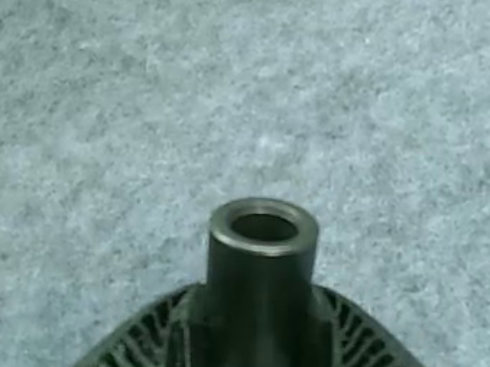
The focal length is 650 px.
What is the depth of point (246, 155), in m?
0.200
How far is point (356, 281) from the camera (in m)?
0.174
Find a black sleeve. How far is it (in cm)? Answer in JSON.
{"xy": [255, 292], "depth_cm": 10.8}
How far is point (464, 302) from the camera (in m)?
0.165
